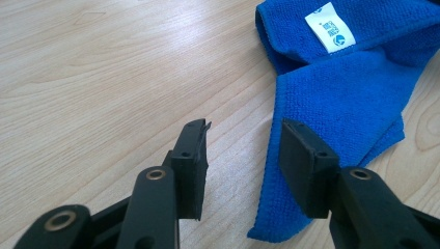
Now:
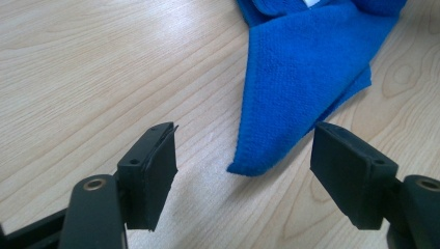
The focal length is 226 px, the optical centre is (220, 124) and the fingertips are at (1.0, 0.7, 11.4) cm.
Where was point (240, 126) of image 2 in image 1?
[263, 180]
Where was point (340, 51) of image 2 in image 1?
[371, 102]
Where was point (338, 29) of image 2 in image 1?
[368, 77]
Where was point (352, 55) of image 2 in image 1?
[383, 107]
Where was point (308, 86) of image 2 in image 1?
[337, 145]
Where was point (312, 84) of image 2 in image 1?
[341, 143]
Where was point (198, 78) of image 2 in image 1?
[222, 122]
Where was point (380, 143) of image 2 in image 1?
[418, 204]
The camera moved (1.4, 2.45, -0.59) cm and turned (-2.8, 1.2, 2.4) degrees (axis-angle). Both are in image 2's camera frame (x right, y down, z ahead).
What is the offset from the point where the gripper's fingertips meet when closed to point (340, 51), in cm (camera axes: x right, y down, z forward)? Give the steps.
Match in image 1: (371, 102)
Lens distortion: small
With the camera's turn undone = (371, 102) rotated by (2.8, -1.2, -2.4) degrees = (364, 85)
Parallax in y = 85 − 51 = 34 px
Pixels from centre = 85 − 124 = -39 px
Depth = (focal length × move down − pixels from centre × move ahead) ÷ parallax = (226 × 2.45 − (-39) × (-0.59)) ÷ 34 = (553.7 − 23.01) ÷ 34 = 530.69 ÷ 34 = 15.6 cm
Right of the camera = (x − centre x) × depth ÷ focal length = (340 − 220) × 15.6 ÷ 226 = 8.3 cm
Down from the camera = (y − centre y) × depth ÷ focal length = (51 − 124) × 15.6 ÷ 226 = -5.0 cm
Offset = (right, down, depth) − fingertips = (8.3, -5.0, 15.6) − (1.0, 0.7, 11.4) = (7.3, -5.7, 4.2) cm
Between the fingers? no
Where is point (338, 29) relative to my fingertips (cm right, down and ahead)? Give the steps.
Match in image 1: (368, 77)
Lens distortion: small
With the camera's turn undone = (368, 77) rotated by (2.8, -1.2, -2.4) degrees = (361, 60)
Parallax in y = 60 − 29 = 31 px
Pixels from centre = 60 − 124 = -64 px
Depth = (focal length × move down − pixels from centre × move ahead) ÷ parallax = (226 × 2.45 − (-64) × (-0.59)) ÷ 31 = (553.7 − 37.76) ÷ 31 = 515.94 ÷ 31 = 16.6 cm
Right of the camera ≈ 8.8 cm
Down from the camera ≈ -7.1 cm
Offset = (right, down, depth) − fingertips = (8.8, -7.1, 16.6) − (1.0, 0.7, 11.4) = (7.8, -7.8, 5.2) cm
Between the fingers? no
